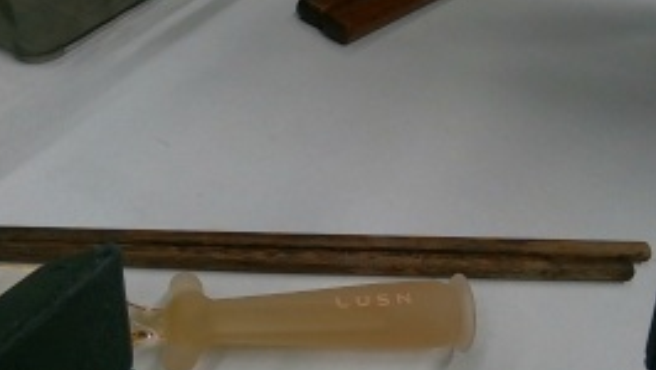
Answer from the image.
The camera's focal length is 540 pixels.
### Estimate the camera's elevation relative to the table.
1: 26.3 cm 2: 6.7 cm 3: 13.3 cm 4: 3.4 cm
3

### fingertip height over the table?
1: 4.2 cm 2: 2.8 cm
1

